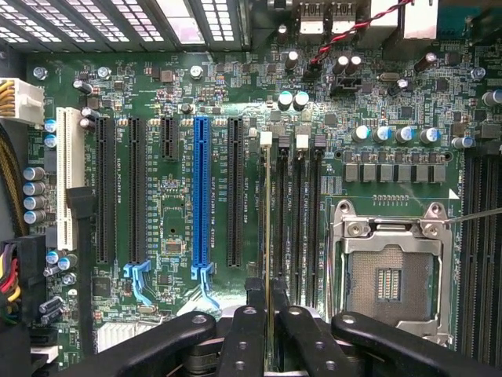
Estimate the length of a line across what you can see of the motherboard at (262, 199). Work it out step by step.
Real size ≈ 26.9 cm
Endpoints: (33, 211), (463, 189)
Apparent size = sqrt((463 - 33)^2 + (211 - 189)^2) = 431 px
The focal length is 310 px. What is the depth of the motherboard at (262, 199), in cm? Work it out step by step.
Distance from the camera = focal length * real size / apparent size = 310 * 26.9 / 431 = 19.3 cm
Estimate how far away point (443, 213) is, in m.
0.188
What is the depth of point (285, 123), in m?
0.191
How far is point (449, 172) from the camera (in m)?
0.188
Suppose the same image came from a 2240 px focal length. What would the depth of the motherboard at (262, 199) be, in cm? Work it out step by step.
Distance from the camera = focal length * real size / apparent size = 2240 * 26.9 / 431 = 139.8 cm
